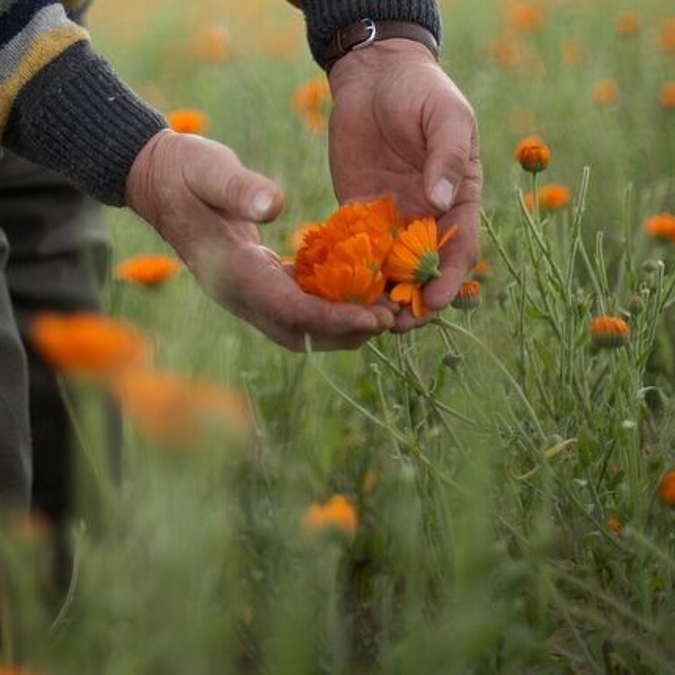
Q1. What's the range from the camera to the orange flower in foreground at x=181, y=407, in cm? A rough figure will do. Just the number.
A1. 99

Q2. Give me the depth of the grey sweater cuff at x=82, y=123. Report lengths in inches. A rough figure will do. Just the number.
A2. 60

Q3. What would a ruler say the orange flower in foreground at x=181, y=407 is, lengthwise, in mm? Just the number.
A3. 58

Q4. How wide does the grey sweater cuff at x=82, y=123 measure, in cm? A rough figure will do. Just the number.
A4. 9

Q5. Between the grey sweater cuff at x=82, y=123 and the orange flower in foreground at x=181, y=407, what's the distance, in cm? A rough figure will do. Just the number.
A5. 56

